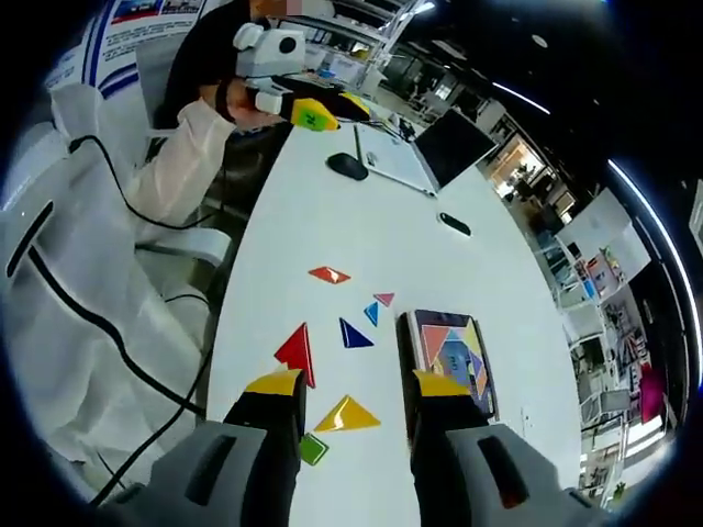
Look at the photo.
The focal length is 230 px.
Checking: how far is the spot at (471, 231) from my camera right now in m? A rough figure will do. Format: JSON
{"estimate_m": 0.66}
Which one is farther, camera-wise: the spot at (424, 365) or the spot at (430, 109)? Format: JSON
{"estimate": "spot at (430, 109)"}
I'd like to know the distance between the spot at (430, 109) and the spot at (327, 295). (Unit: m) A rough figure will do. Format: JSON
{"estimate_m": 5.78}
So which is further, the spot at (221, 325) or the spot at (327, 295)? Format: JSON
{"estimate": "spot at (327, 295)"}
Is the spot at (346, 363) more than 0.6 metres from where the picture was taken? Format: JSON
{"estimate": false}
What is the depth value of the spot at (417, 257) in m? A rough figure will do. Format: JSON
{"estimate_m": 0.45}
What is the distance between the spot at (471, 231) and the spot at (424, 365), measured point to point in m? A rough figure will do. Format: JSON
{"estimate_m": 0.52}
